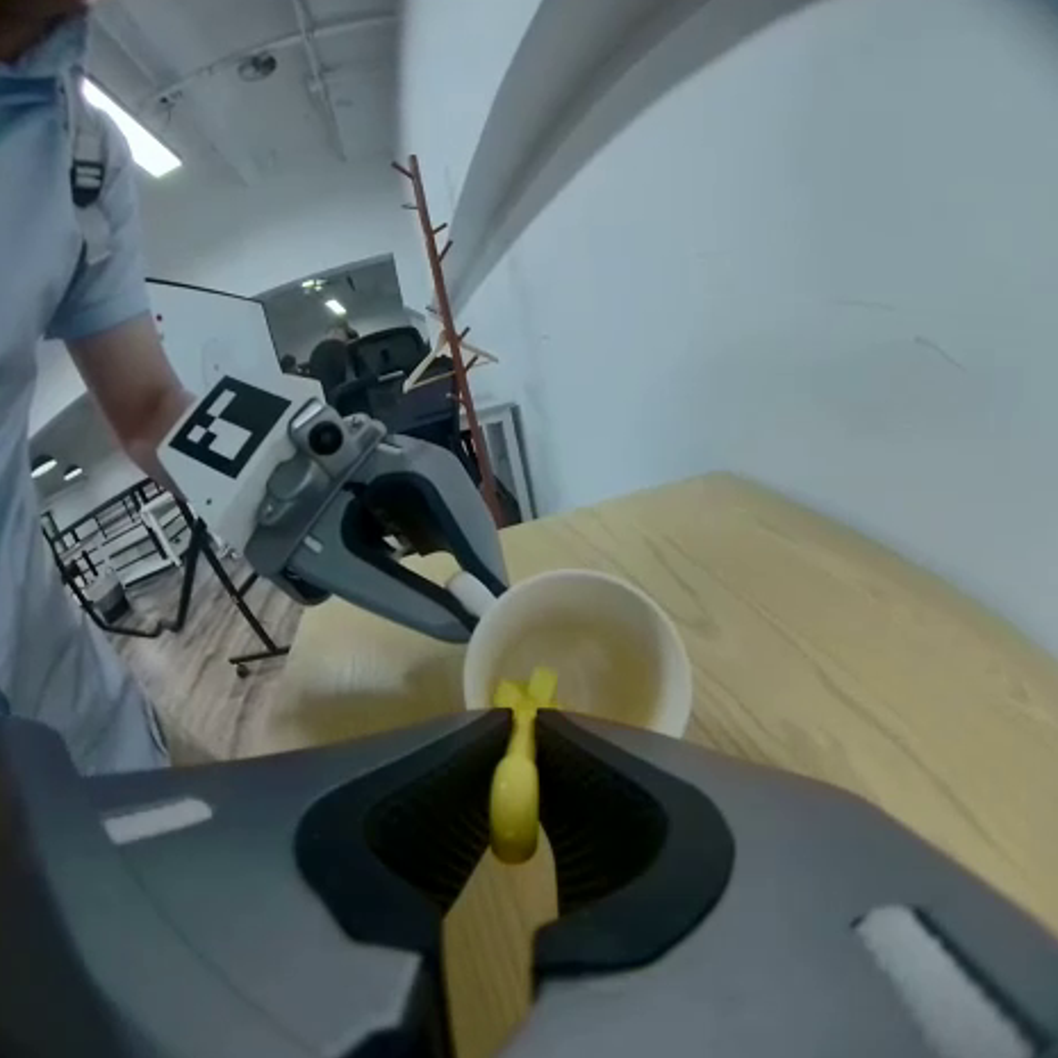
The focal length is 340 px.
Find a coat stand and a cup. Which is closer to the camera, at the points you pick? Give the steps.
Coat stand: pixel (435, 265), depth ≈ 92.8 cm
Cup: pixel (576, 647), depth ≈ 13.7 cm
Compare the depths: 13.7 < 92.8
Answer: cup
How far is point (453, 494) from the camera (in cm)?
16.7
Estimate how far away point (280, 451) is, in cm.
15.5
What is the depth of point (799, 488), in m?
0.376
